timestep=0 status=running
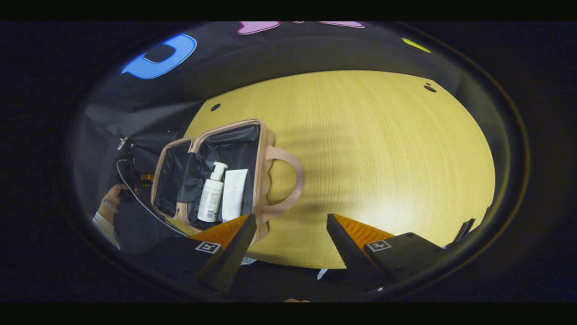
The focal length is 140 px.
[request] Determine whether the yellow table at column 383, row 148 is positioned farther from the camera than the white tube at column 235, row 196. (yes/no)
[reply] No
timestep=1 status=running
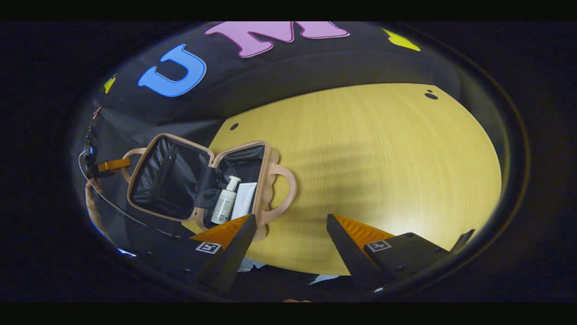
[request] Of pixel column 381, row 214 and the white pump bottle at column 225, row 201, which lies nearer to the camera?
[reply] pixel column 381, row 214
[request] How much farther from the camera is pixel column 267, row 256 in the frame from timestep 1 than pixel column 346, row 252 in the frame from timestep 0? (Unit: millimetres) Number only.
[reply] 166
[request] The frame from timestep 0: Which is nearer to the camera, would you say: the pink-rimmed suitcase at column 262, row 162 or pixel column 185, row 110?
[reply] pink-rimmed suitcase at column 262, row 162
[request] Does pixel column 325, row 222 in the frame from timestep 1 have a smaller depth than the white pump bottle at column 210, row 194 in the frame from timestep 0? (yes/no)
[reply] Yes
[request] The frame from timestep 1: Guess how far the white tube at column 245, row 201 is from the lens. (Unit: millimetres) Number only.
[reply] 337
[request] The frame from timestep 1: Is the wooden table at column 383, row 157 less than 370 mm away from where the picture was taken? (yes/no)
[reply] Yes
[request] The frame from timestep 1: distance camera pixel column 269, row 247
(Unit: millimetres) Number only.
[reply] 254
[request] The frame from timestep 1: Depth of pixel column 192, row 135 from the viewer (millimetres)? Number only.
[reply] 647
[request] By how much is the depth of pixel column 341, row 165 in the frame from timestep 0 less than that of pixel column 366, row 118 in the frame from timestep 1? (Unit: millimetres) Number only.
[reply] 58
